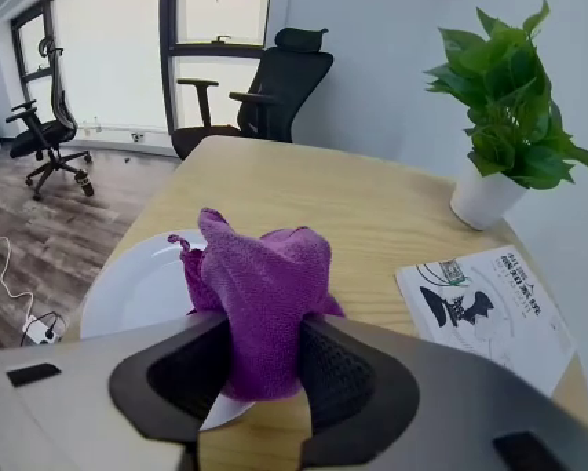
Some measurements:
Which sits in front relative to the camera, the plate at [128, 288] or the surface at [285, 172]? the plate at [128, 288]
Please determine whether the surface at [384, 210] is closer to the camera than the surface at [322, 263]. nope
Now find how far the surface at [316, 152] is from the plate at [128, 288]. 346 mm
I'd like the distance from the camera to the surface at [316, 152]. 362 mm
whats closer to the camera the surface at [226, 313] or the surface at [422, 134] the surface at [226, 313]
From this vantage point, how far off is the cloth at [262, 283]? 89 mm
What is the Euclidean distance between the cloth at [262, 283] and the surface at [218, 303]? 26 mm
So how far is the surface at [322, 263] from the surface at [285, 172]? 216 mm
